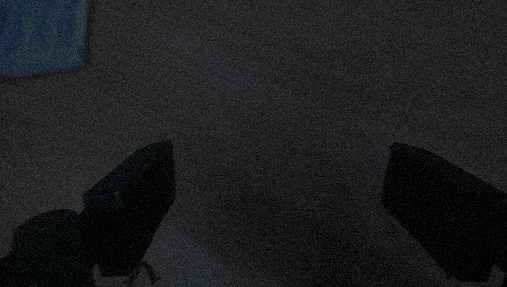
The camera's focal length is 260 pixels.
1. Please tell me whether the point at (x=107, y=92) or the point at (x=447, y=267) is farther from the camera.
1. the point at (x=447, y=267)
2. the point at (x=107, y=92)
2. the point at (x=107, y=92)
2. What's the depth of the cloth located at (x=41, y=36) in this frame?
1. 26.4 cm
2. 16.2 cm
2. 16.2 cm
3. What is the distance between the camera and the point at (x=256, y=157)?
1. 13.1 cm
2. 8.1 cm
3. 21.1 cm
1. 13.1 cm
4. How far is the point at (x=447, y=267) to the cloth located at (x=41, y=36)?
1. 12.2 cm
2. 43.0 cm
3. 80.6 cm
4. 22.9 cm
4. 22.9 cm
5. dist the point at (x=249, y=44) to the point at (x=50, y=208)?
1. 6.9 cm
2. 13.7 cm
2. 13.7 cm
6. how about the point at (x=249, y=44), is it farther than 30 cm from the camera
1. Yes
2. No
2. No
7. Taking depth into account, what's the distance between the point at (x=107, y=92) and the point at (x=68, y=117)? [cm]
2.5 cm
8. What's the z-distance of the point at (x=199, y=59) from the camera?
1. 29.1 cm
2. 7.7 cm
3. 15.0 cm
3. 15.0 cm
